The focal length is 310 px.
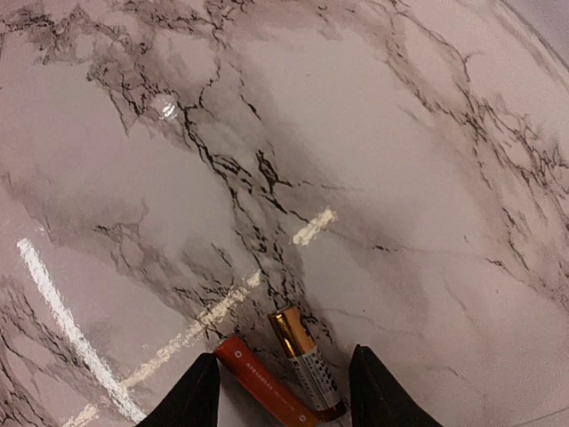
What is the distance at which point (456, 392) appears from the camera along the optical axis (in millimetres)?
92

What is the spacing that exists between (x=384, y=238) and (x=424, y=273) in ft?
0.066

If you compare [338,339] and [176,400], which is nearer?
[176,400]

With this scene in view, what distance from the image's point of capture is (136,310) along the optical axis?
0.332ft

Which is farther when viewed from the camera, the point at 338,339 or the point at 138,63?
the point at 138,63

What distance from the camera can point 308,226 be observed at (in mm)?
105

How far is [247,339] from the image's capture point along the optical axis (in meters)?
0.099

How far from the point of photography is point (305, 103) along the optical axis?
0.374ft

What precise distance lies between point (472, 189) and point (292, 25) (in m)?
0.106

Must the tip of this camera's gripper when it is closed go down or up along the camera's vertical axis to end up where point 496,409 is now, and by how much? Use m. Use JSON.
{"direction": "down", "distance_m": 0.034}

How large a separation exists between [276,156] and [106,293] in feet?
0.274

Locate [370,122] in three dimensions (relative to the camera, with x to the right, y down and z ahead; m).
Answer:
(0.036, -0.035, 0.112)

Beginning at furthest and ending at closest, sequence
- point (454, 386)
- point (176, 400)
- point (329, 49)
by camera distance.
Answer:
point (329, 49) > point (454, 386) > point (176, 400)

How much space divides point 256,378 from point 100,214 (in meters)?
0.084

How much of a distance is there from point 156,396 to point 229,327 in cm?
4.2

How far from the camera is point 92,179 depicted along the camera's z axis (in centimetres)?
11.1

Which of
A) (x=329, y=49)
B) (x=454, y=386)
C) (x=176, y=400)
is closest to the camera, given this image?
(x=176, y=400)

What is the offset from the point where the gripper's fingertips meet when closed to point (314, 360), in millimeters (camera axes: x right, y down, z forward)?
(9, -4, -4)

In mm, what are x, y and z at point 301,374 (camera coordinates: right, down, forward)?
(8, 53, 90)

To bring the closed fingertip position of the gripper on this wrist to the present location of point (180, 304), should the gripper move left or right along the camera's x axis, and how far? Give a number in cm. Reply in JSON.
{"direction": "left", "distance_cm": 3.7}

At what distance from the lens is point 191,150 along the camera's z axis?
0.112 m

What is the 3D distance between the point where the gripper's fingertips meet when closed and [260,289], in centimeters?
2.7

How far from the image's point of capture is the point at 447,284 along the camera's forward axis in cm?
10.0

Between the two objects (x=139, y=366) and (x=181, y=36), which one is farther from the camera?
(x=181, y=36)

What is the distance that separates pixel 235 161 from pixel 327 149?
0.034 meters

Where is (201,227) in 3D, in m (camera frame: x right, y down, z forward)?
(-0.027, 0.006, 0.106)

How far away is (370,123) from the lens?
11.2 cm
